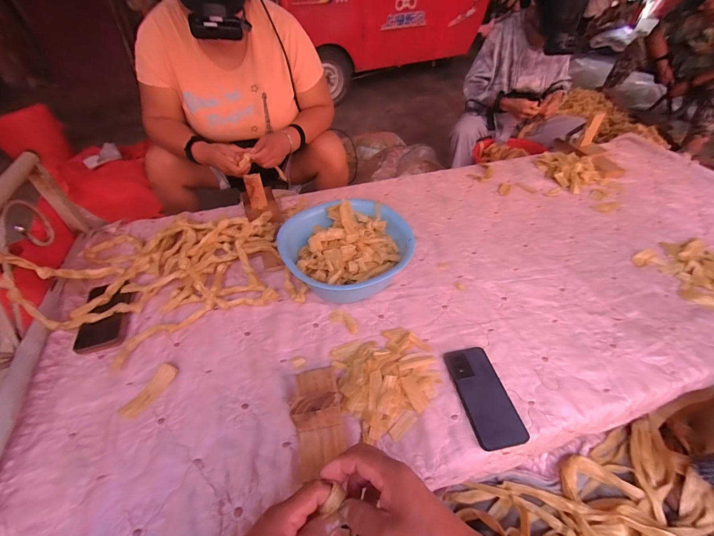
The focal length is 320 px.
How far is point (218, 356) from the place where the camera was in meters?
0.605

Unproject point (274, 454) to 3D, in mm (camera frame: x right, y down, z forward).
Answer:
(-125, 281, 485)

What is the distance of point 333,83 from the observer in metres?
2.294

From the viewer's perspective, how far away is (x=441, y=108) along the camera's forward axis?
2.273 m

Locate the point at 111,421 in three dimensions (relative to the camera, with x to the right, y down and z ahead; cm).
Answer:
(-40.1, 25.1, 52.5)

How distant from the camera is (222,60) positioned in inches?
32.53

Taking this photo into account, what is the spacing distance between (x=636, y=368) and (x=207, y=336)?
31.48 inches

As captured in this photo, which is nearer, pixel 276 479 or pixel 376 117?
pixel 276 479

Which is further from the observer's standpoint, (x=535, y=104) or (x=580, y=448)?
(x=535, y=104)

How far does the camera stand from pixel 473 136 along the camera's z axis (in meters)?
1.296

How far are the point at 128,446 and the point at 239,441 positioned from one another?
6.77 inches

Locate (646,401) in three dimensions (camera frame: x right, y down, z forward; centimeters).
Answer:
(50.0, 23.0, 55.4)

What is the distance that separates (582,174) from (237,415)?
112.8 cm

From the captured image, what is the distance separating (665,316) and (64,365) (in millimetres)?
1179

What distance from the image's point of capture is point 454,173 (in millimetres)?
1038

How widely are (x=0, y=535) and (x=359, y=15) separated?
253.8cm

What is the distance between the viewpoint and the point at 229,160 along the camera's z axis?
0.826 m

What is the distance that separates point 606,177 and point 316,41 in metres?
1.887

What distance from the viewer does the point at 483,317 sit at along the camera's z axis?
2.149 ft

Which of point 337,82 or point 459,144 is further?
point 337,82

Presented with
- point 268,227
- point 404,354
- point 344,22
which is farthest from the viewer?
point 344,22

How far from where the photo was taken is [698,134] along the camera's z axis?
67.26 inches

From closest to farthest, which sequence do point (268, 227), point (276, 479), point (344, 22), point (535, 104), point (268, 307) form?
1. point (276, 479)
2. point (268, 307)
3. point (268, 227)
4. point (535, 104)
5. point (344, 22)
